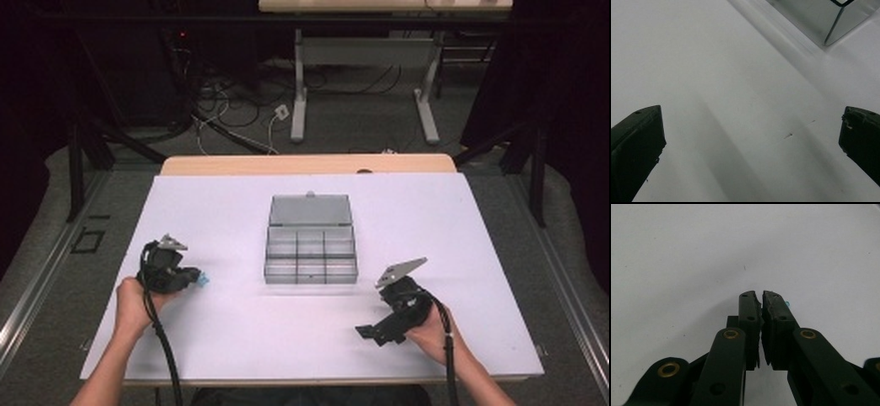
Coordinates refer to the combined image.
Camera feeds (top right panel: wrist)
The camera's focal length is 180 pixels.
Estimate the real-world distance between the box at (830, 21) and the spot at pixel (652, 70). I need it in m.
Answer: 0.138 metres
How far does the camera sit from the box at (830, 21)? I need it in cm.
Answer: 11.3 centimetres
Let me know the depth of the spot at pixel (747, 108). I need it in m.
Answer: 0.133 metres
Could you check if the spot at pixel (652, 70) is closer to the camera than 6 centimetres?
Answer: nope
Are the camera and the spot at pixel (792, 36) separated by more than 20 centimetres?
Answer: nope
